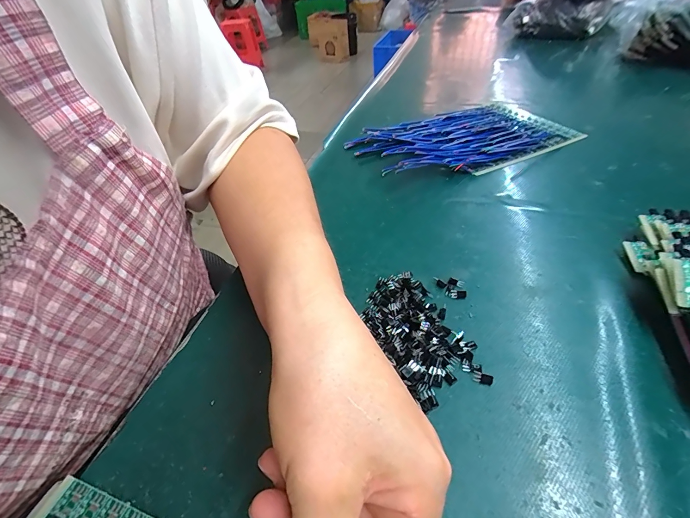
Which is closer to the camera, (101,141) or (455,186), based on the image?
(101,141)

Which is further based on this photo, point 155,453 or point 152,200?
point 152,200

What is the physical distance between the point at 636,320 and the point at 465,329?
12.2 cm

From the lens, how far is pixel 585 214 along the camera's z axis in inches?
13.50

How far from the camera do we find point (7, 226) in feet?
0.532

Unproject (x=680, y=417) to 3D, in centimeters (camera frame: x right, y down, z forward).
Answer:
(19.1, 9.0, 19.8)

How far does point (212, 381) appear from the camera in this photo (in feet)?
0.750

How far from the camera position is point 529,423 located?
0.200 m

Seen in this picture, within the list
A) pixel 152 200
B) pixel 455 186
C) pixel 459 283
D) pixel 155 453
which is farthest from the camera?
pixel 455 186

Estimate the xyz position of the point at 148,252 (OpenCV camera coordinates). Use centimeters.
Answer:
(-12.3, -0.4, 21.6)

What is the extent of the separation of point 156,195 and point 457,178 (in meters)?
0.320

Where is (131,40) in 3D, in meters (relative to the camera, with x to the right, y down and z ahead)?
(-0.115, -0.118, 0.188)

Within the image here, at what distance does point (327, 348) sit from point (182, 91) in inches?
7.42

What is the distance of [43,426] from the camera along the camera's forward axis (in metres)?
0.171

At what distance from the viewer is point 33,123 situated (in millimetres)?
152

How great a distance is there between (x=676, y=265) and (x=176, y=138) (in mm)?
353

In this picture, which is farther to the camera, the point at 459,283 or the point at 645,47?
the point at 645,47

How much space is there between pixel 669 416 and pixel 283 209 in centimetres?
25.3

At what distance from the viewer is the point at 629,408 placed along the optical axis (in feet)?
0.660

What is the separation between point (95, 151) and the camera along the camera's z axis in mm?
175

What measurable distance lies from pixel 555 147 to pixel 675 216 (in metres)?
0.198

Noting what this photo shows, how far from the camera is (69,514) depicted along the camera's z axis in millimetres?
168

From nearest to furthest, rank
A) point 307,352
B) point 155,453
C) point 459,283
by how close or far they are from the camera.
point 307,352 → point 155,453 → point 459,283
